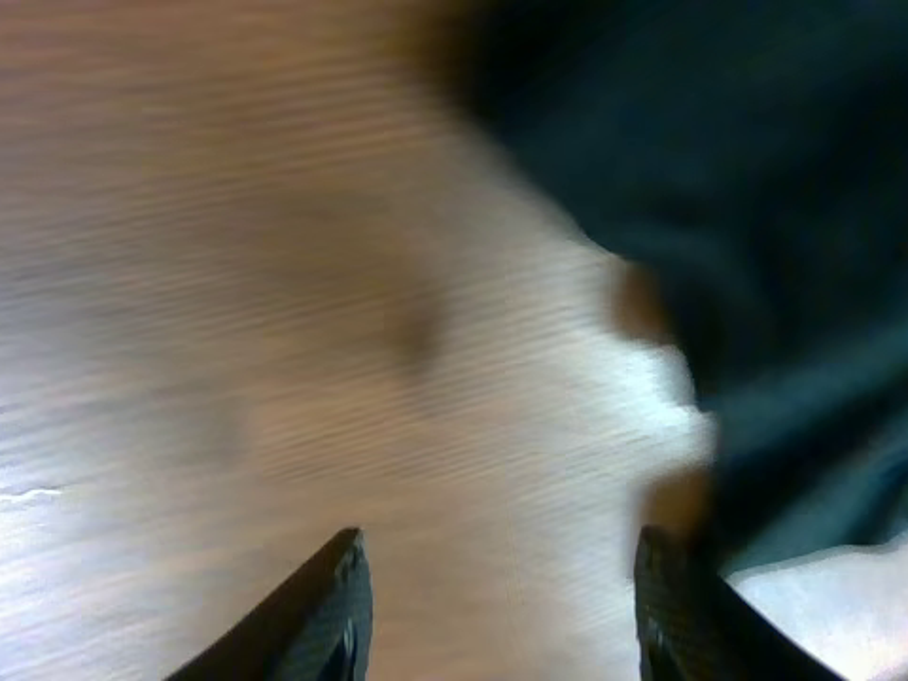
Operator: need to line up on the blurred black shirt at (846, 248), how much each way
Answer in cm.
Robot: The move is 7.0 centimeters right and 3.5 centimeters up.
Operator: Along the line the hand is pointing, how far ahead of the fingertips does the blurred black shirt at (846, 248) lie in cm?
Robot: The blurred black shirt at (846, 248) is 4.9 centimeters ahead.
